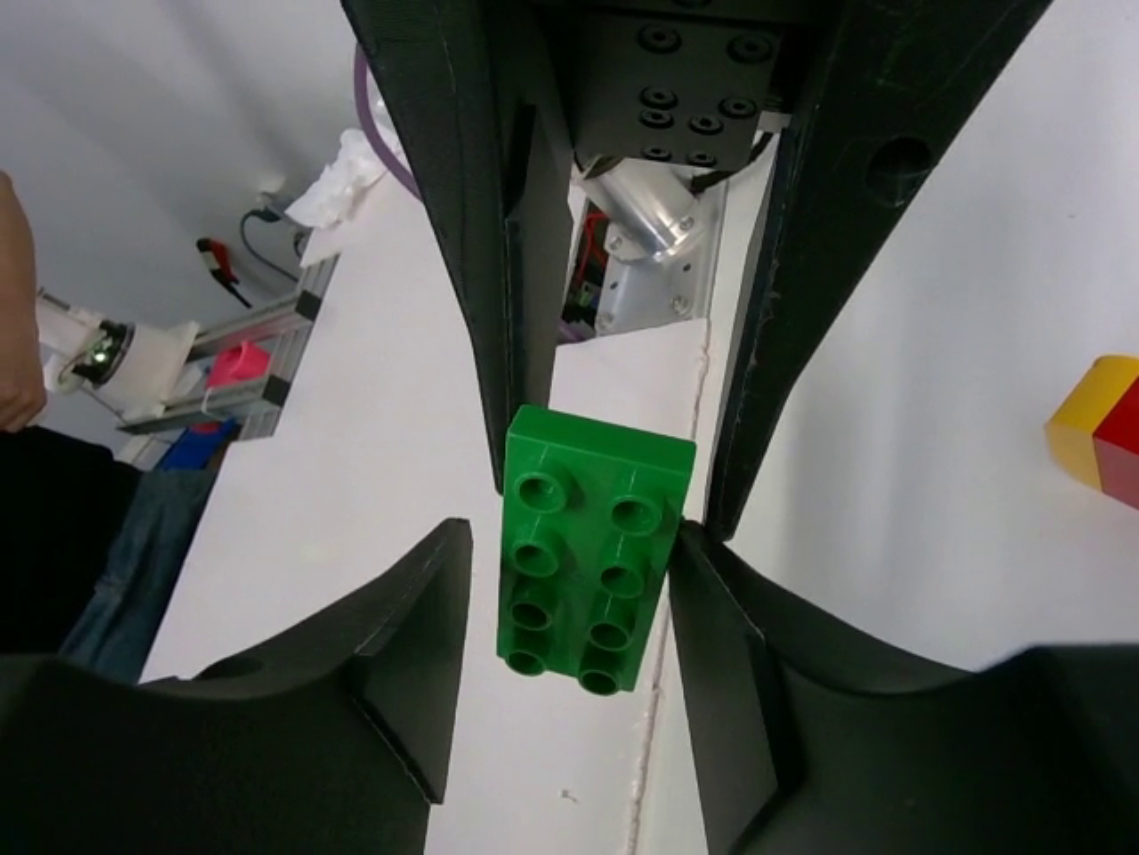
If a ripple spread out evenly in all directions from the camera, which object would it pass second, the green brick seen at 595,490 or the yellow brick seen at 1109,378? Answer in JSON. Answer: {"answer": "the yellow brick"}
Would moving the yellow brick seen at 1109,378 a bit to the right, as the camera sees it, bring it sideways closer to the green brick seen at 595,490? Answer in JSON. Answer: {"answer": "no"}
Which edge of the image, left or right, should be trimmed inward to remove the green brick seen at 595,490 while keeping the yellow brick seen at 1109,378? Answer in JSON. Answer: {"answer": "left"}
If you ran a tape measure from the lens to each object, which of the green brick seen at 595,490 or the yellow brick seen at 1109,378 would give the smaller reading? Answer in JSON. Answer: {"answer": "the green brick"}
